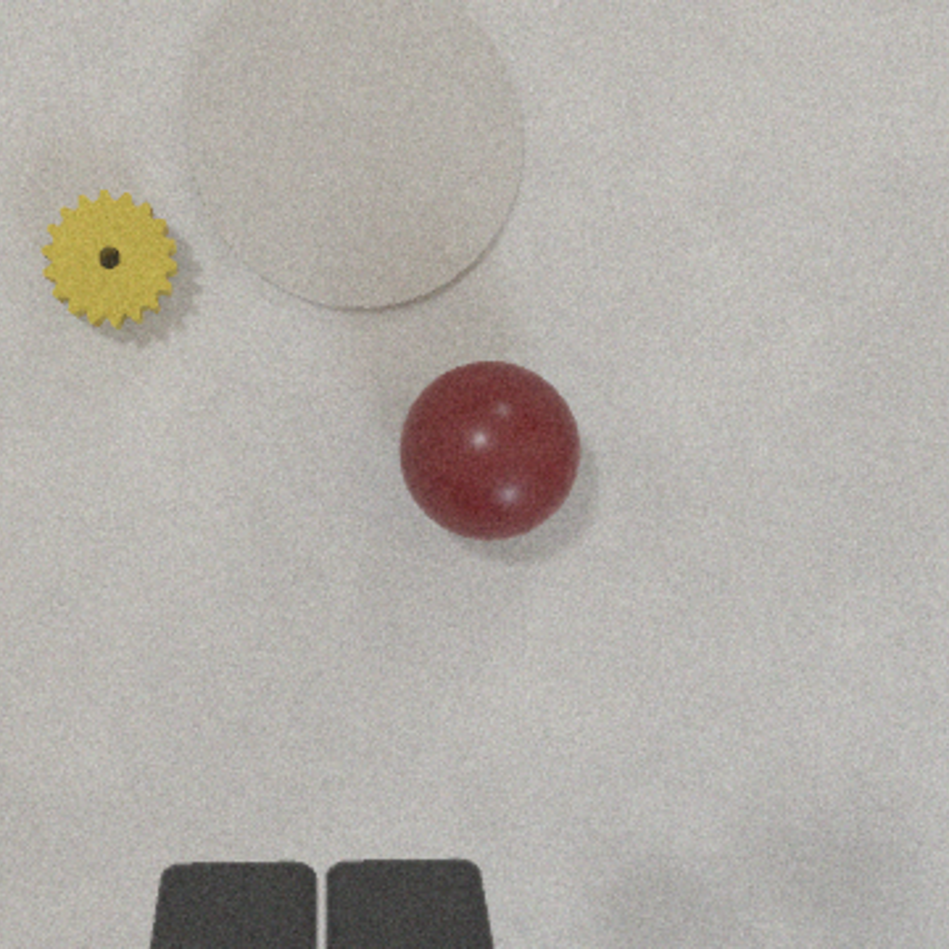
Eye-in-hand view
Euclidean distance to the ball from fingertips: 19.8 cm
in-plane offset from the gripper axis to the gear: 5.3 cm left and 0.3 cm up
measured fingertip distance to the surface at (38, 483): 23.8 cm
